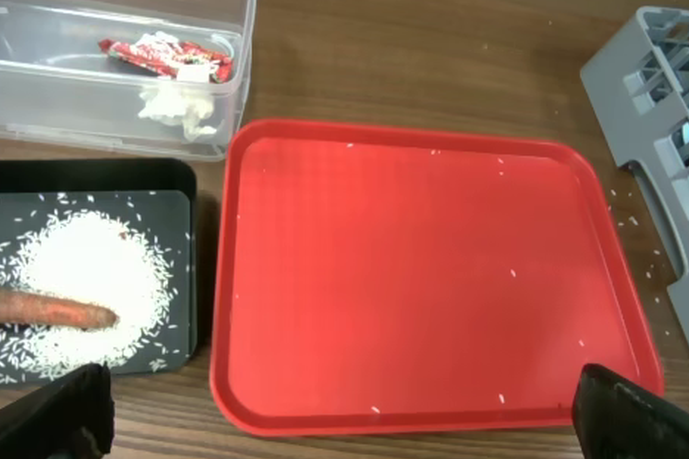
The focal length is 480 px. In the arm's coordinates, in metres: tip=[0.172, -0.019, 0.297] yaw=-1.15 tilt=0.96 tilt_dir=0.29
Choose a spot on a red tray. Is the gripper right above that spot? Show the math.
Red tray: at (426, 293)
Spot straight below the gripper: (272, 452)
Offset right in the picture ≈ 0.133 m
Offset up in the picture ≈ 0.136 m
Picture right, in the arm's axes = (cos(yaw), sin(yaw)) = (cos(-1.15), sin(-1.15)) = (0.408, -0.913)
Picture up, in the arm's axes = (-sin(yaw), cos(yaw)) = (0.913, 0.408)
Move = offset right · picture right + offset up · picture up = 0.133 · (0.408, -0.913) + 0.136 · (0.913, 0.408) = (0.178, -0.066) m
Goal = tip + move = (0.172, -0.019) + (0.178, -0.066) = (0.350, -0.085) m
Length of the move = √(0.178² + (-0.066)²) = 0.190 m
Lined up (within 0.02 m)? 0.190 ≥ 0.02, so no
